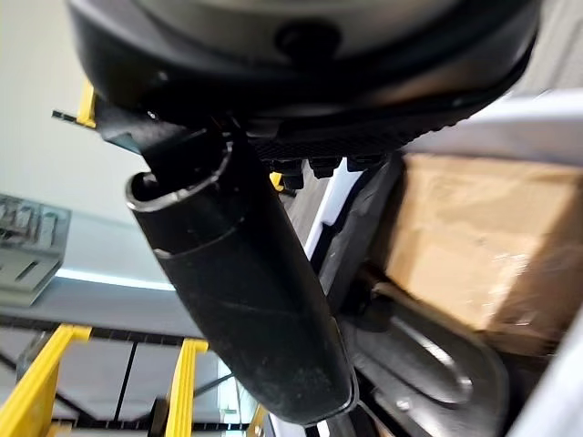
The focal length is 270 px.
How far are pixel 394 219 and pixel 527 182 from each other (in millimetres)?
178

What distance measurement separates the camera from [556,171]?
0.909 feet

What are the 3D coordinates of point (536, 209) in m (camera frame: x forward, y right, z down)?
(0.284, 0.259, -0.018)

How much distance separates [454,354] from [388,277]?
14.1 centimetres

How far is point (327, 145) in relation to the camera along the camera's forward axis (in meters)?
0.07

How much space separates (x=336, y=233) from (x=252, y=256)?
1.438 feet

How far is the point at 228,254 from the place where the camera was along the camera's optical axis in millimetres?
68

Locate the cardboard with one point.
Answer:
(456, 237)

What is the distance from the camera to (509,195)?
0.31m

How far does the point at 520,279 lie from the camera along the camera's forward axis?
0.919 feet

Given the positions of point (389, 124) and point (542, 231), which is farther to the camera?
point (542, 231)

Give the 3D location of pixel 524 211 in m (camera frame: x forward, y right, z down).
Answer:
(0.293, 0.252, -0.016)

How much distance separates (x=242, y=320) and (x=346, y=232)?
0.41 m

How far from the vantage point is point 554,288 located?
10.44 inches

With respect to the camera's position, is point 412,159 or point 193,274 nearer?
point 193,274

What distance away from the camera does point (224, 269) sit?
7.0 centimetres

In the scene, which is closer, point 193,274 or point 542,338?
point 193,274

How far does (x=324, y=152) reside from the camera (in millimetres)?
77
